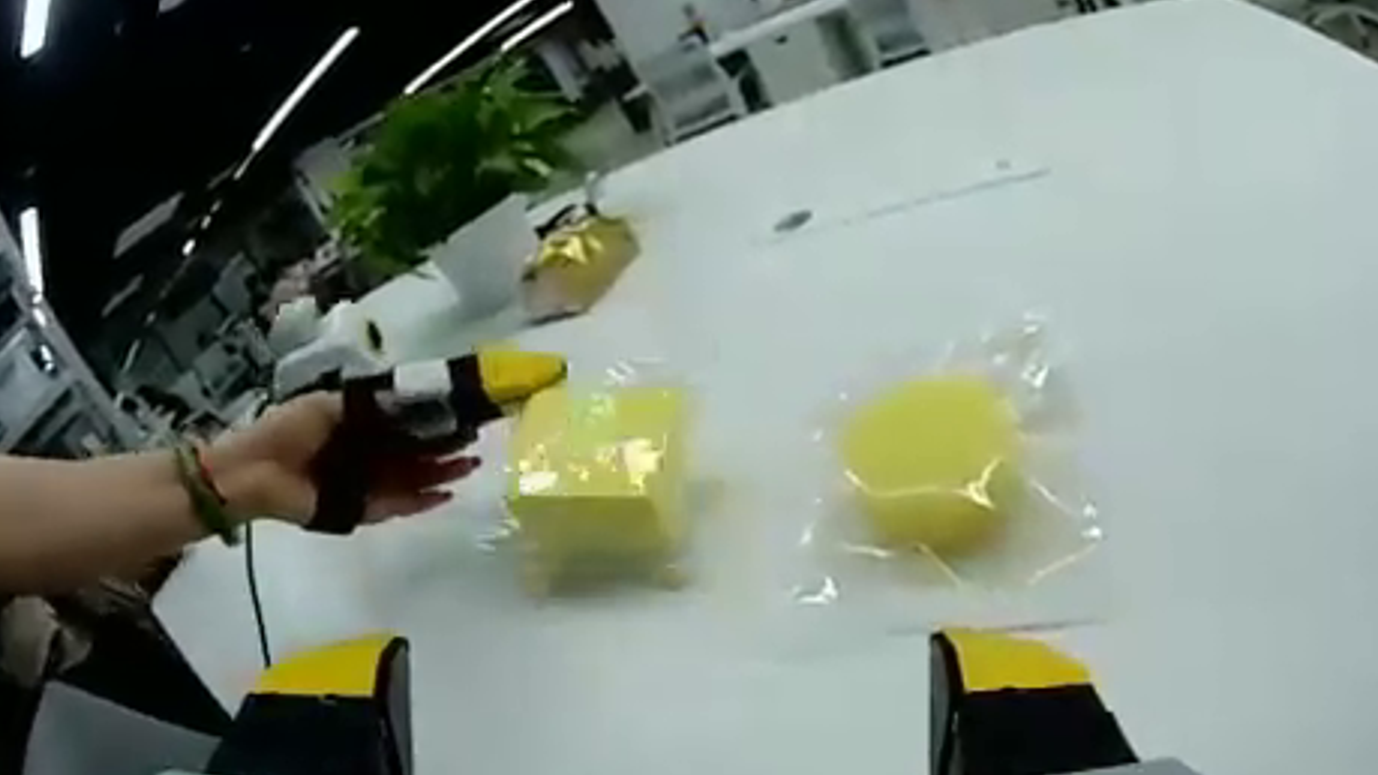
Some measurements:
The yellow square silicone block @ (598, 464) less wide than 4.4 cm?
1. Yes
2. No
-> 2
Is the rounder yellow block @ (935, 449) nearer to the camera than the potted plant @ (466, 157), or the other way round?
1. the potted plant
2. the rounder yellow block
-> 2
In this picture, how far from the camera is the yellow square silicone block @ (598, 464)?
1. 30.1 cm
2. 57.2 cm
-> 1
